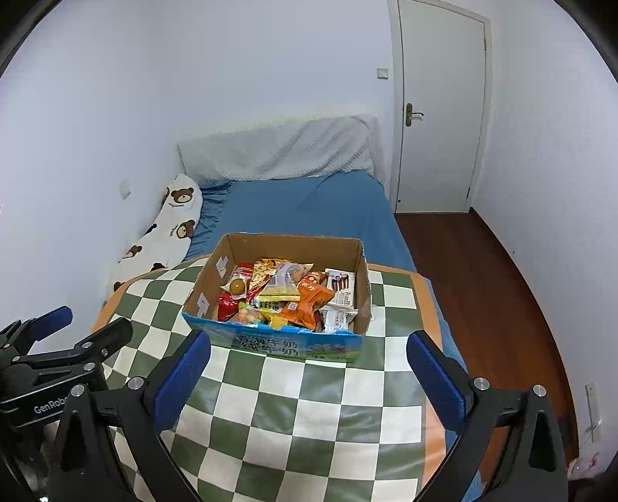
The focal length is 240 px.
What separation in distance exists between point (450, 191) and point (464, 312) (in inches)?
48.08

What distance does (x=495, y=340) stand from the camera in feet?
3.590

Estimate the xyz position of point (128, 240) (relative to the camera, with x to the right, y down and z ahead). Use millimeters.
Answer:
(-1075, -76, 1140)

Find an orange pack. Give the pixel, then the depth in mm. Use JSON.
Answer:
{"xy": [309, 298], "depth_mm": 474}

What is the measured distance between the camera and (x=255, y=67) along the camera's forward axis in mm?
1322

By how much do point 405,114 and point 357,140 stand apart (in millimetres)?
457

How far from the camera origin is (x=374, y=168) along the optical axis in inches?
71.73

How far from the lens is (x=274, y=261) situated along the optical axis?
59.9 cm

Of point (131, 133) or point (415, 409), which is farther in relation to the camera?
point (131, 133)

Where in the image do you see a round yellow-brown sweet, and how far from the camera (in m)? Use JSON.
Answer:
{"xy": [237, 287], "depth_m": 0.538}

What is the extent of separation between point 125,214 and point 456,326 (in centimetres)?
213.3

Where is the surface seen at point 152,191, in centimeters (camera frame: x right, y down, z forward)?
(-107.7, -43.0, 137.1)

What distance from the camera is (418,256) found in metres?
1.701

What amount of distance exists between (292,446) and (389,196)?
6.705ft

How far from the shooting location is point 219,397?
15.10 inches

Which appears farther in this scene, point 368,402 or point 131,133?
point 131,133

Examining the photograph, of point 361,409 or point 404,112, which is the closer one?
point 361,409

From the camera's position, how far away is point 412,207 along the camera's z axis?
82.67 inches

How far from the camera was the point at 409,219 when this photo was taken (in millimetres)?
2055
